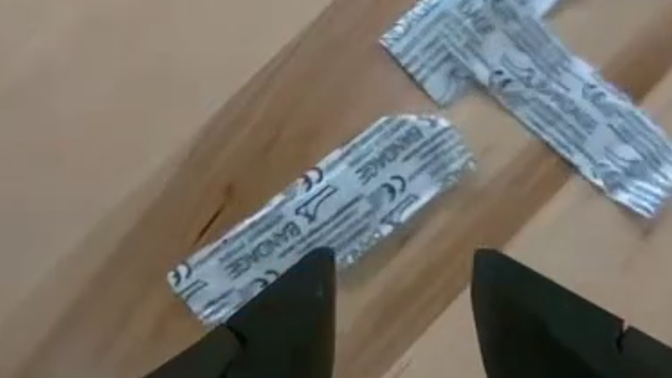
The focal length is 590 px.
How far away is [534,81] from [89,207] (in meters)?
0.133

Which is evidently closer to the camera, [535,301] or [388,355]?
[535,301]

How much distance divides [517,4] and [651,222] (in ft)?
0.264

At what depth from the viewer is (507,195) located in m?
0.175

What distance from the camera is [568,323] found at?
7.4cm

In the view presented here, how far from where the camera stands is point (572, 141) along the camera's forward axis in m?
0.177

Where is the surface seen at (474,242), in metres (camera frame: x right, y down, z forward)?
(0.042, 0.016, 0.174)

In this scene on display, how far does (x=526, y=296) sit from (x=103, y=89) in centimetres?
12.6

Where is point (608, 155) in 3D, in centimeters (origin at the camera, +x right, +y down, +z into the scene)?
(8.4, -1.0, 17.8)

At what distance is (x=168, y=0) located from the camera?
0.529 feet

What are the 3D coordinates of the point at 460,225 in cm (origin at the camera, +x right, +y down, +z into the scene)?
(3.7, 1.1, 17.4)

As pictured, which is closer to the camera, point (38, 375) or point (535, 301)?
point (535, 301)

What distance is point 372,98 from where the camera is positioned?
0.169 meters

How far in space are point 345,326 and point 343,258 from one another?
0.020 m

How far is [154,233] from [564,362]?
0.122 m

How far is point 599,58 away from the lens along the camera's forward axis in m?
0.178

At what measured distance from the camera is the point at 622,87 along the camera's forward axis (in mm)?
179

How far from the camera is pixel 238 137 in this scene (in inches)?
6.48

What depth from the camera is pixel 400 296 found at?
6.76 inches

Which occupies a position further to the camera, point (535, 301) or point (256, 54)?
point (256, 54)

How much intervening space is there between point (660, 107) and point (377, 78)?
92 millimetres
